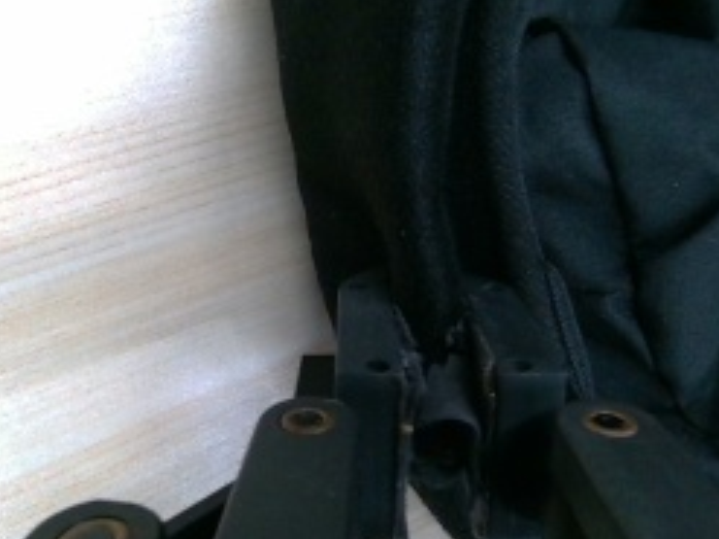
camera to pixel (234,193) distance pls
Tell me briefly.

I'd say 5.4 in.

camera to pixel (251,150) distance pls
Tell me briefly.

I'd say 5.4 in.

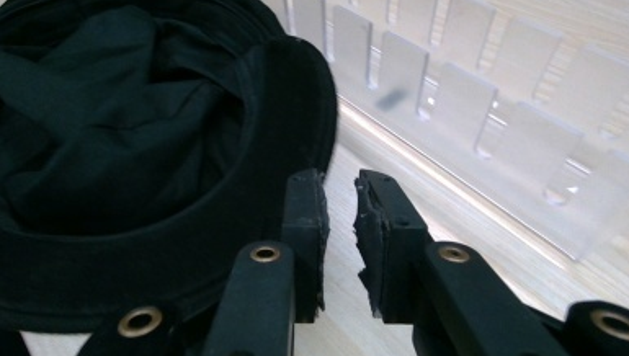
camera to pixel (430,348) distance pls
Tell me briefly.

I'd say 2.8 in.

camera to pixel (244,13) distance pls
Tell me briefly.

I'd say 9.3 in.

